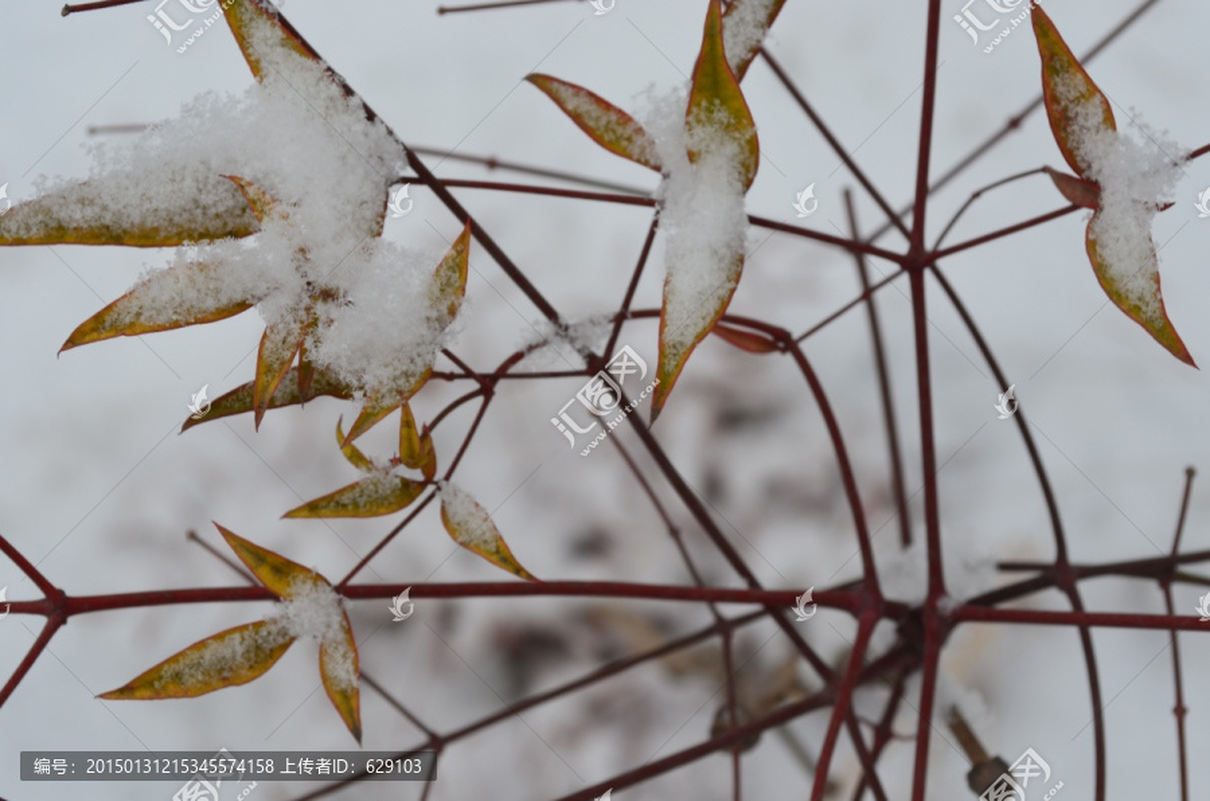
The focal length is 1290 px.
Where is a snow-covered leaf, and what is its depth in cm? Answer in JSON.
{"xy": [211, 664], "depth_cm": 23.4}
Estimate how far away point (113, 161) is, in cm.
21.8
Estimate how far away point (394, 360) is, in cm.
22.3
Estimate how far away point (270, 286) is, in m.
0.22
